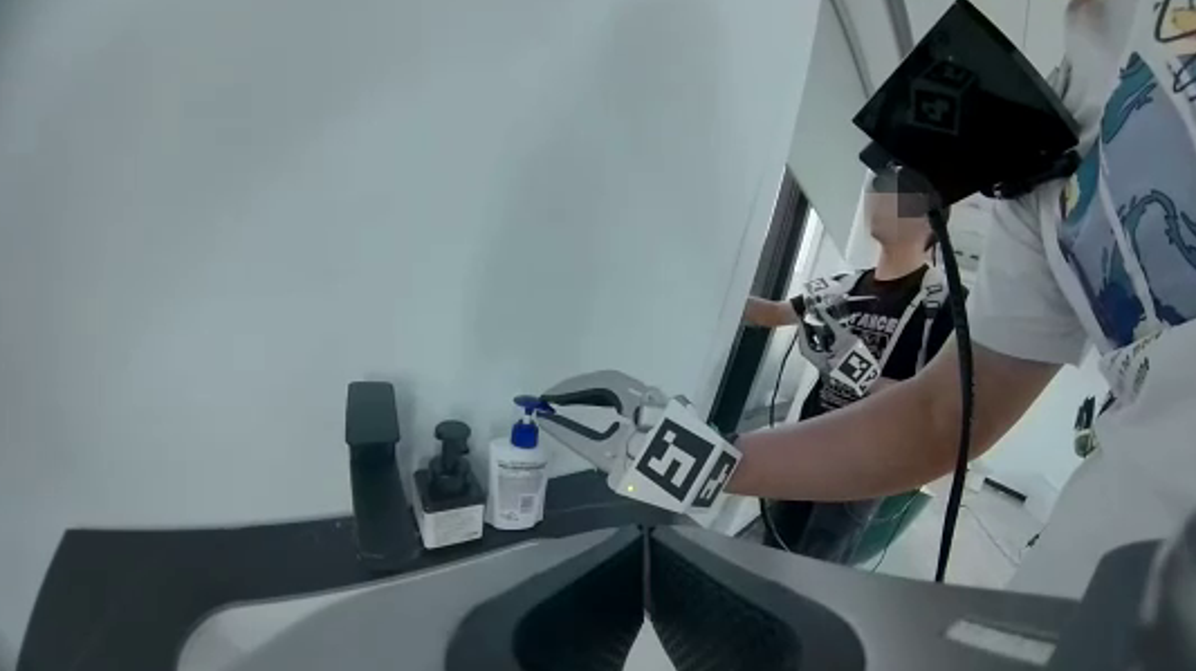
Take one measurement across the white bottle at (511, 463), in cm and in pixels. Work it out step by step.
Real size ≈ 6.2 cm
Edge pixels: (489, 463), (545, 465)
Apparent size = √((545 − 489)² + (465 − 463)²) = 56 px
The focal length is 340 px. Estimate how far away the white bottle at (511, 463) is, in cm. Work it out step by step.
Distance = focal length × real size / apparent size = 340 × 6.2 / 56 = 37.6 cm
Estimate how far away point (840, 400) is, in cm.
70.5
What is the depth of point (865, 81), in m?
1.160
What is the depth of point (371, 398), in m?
0.250
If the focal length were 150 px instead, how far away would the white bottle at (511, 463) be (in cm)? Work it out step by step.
Distance = focal length × real size / apparent size = 150 × 6.2 / 56 = 16.6 cm
